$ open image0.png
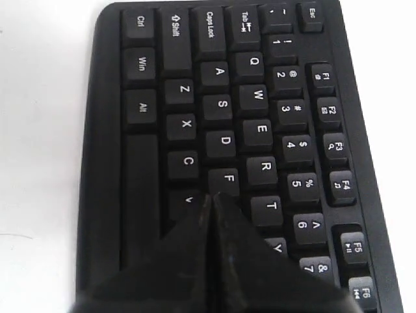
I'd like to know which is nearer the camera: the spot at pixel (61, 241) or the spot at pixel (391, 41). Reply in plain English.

I'd say the spot at pixel (61, 241).

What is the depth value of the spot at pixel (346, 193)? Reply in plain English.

Looks like 0.152 m.

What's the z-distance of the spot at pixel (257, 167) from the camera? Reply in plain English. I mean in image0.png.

Around 0.154 m.

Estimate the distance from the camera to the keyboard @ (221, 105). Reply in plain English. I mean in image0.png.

Estimated at 0.161 m.

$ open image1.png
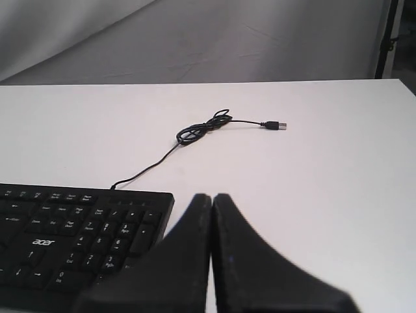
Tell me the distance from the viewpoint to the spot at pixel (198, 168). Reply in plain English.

I'd say 0.438 m.

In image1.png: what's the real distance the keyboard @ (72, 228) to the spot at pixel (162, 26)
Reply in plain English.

That's roughly 0.912 m.

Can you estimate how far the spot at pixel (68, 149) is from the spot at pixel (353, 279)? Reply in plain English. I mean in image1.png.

The distance is about 0.417 m.

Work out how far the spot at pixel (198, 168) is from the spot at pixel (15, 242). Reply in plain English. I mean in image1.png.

It's about 0.222 m.

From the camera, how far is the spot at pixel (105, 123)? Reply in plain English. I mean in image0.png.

Roughly 0.159 m.

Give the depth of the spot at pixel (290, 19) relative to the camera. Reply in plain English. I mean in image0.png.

It's about 0.177 m away.

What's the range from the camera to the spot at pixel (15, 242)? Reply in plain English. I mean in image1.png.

Somewhere near 0.322 m.

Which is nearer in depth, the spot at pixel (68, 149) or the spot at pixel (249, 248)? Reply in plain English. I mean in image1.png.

I'd say the spot at pixel (249, 248).

